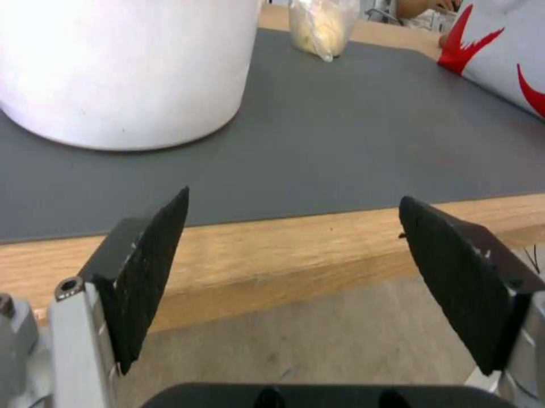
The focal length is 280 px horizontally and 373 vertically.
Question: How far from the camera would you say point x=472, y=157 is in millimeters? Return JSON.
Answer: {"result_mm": 286}

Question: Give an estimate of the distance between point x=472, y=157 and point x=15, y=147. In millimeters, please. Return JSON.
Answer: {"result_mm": 389}

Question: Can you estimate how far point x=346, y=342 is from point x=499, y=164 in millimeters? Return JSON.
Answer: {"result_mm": 801}

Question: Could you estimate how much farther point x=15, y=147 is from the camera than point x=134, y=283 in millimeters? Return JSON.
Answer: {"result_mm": 84}

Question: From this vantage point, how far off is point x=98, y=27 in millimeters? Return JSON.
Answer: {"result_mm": 141}

